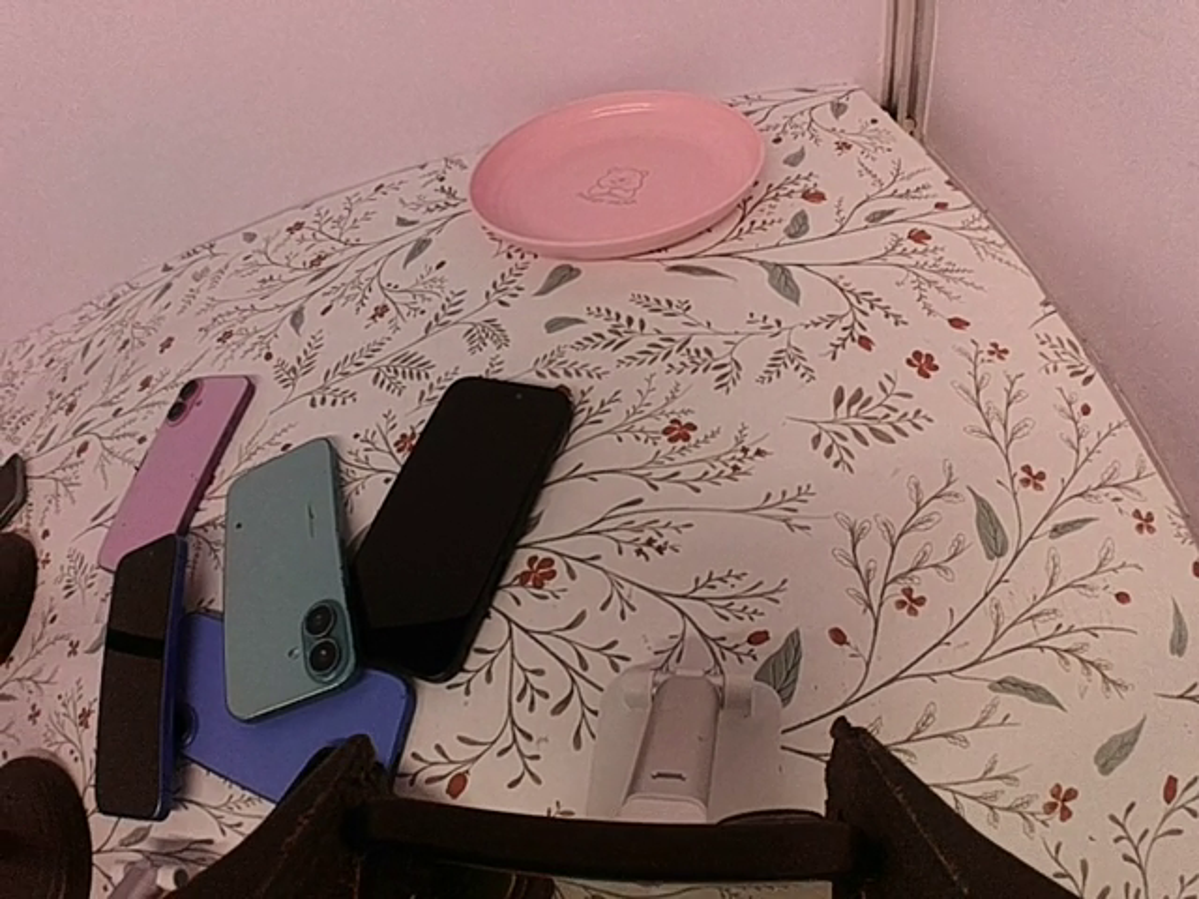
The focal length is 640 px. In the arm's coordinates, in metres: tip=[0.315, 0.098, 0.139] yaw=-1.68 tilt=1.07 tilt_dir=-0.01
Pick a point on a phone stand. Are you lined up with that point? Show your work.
Phone stand: at (688, 744)
Where the gripper would land if lowered vertically: (657, 797)
Gap right in the picture: about 0.007 m
Gap up in the picture: about 0.016 m
Picture right, in the arm's axes = (cos(yaw), sin(yaw)) = (cos(-1.68), sin(-1.68)) = (-0.109, -0.994)
Picture up, in the arm's axes = (-sin(yaw), cos(yaw)) = (0.994, -0.109)
Move = gap right * picture right + gap up * picture up = 0.007 * (-0.109, -0.994) + 0.016 * (0.994, -0.109) = (0.015, -0.009) m
New position = tip + move = (0.315, 0.098) + (0.015, -0.009) = (0.330, 0.089) m
Length of the move = sqrt(0.015^2 + (-0.009)^2) = 0.017 m
Lined up (within 0.02 m)? 0.017 < 0.02, so yes
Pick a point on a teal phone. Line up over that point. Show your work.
Teal phone: at (289, 637)
Where the gripper would land if lowered vertically: (657, 797)
Gap right in the picture: about -0.160 m
Gap up in the picture: about 0.065 m
Picture right, in the arm's axes = (cos(yaw), sin(yaw)) = (cos(-1.68), sin(-1.68)) = (-0.109, -0.994)
Picture up, in the arm's axes = (-sin(yaw), cos(yaw)) = (0.994, -0.109)
Move = gap right * picture right + gap up * picture up = -0.160 * (-0.109, -0.994) + 0.065 * (0.994, -0.109) = (0.082, 0.152) m
New position = tip + move = (0.315, 0.098) + (0.082, 0.152) = (0.397, 0.250) m
Length of the move = sqrt(0.082^2 + 0.152^2) = 0.173 m
Lined up to begin with (within 0.02 m)? 0.173 >= 0.02, so no
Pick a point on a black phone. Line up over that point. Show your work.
Black phone: at (439, 544)
Where the gripper would land if lowered vertically: (657, 797)
Gap right in the picture: about -0.097 m
Gap up in the picture: about 0.111 m
Picture right, in the arm's axes = (cos(yaw), sin(yaw)) = (cos(-1.68), sin(-1.68)) = (-0.109, -0.994)
Picture up, in the arm's axes = (-sin(yaw), cos(yaw)) = (0.994, -0.109)
Move = gap right * picture right + gap up * picture up = -0.097 * (-0.109, -0.994) + 0.111 * (0.994, -0.109) = (0.121, 0.084) m
New position = tip + move = (0.315, 0.098) + (0.121, 0.084) = (0.436, 0.182) m
Length of the move = sqrt(0.121^2 + 0.084^2) = 0.147 m
Lined up to begin with (within 0.02 m)? 0.147 >= 0.02, so no
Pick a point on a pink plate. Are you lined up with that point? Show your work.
Pink plate: at (609, 176)
Where the gripper would land if lowered vertically: (657, 797)
Gap right in the picture: about -0.015 m
Gap up in the picture: about 0.379 m
Picture right, in the arm's axes = (cos(yaw), sin(yaw)) = (cos(-1.68), sin(-1.68)) = (-0.109, -0.994)
Picture up, in the arm's axes = (-sin(yaw), cos(yaw)) = (0.994, -0.109)
Move = gap right * picture right + gap up * picture up = -0.015 * (-0.109, -0.994) + 0.379 * (0.994, -0.109) = (0.378, -0.026) m
New position = tip + move = (0.315, 0.098) + (0.378, -0.026) = (0.693, 0.072) m
Length of the move = sqrt(0.378^2 + (-0.026)^2) = 0.379 m
Lined up (within 0.02 m)? 0.379 >= 0.02, so no
